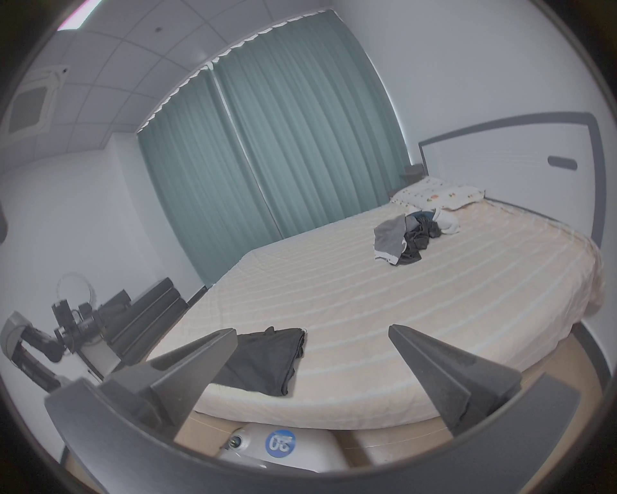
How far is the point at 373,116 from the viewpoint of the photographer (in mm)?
1409

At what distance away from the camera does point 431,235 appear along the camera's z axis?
66.0 cm

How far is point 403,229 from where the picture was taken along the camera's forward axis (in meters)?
0.619

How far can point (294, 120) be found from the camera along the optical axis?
150.8 centimetres

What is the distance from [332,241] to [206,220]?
1.833 metres

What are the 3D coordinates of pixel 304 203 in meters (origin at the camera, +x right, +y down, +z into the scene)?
(-0.040, -0.498, 1.867)

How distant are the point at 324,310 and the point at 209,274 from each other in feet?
8.104

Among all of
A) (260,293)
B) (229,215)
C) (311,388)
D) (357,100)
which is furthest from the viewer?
(229,215)

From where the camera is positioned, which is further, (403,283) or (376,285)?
(376,285)

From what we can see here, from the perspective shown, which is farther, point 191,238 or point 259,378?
point 191,238

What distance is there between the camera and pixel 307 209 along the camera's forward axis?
1.893m

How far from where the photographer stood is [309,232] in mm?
1604

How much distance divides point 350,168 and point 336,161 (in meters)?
0.167

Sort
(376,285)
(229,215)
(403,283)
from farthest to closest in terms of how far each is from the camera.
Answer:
(229,215), (376,285), (403,283)

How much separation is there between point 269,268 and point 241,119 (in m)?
1.708

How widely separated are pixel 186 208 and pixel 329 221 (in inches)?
78.45

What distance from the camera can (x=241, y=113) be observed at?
1496 millimetres

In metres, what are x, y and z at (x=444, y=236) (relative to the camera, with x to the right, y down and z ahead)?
(0.622, -0.048, 0.627)

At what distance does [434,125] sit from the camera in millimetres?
902

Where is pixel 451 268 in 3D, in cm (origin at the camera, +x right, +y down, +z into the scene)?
(48.3, 7.2, 45.4)

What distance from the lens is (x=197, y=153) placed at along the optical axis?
1708 millimetres

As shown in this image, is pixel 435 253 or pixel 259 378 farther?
pixel 435 253

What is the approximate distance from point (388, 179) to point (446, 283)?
1.596 metres
